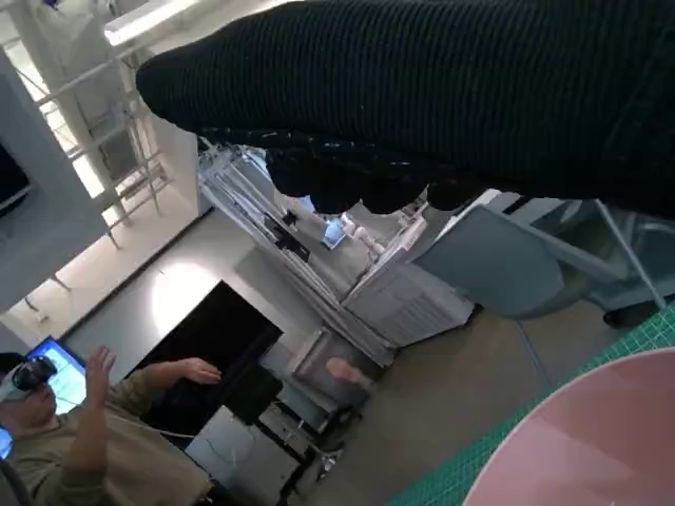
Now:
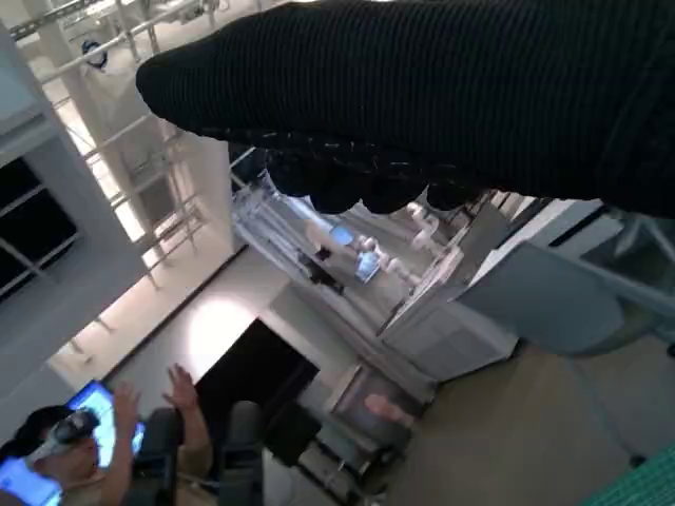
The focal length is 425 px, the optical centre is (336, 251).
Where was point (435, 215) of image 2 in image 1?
hidden
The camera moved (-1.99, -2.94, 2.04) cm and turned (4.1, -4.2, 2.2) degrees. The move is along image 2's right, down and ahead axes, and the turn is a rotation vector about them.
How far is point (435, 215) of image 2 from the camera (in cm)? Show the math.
Same point in image 1: hidden, so can't triangulate
Estimated depth ≈ 386.3 cm
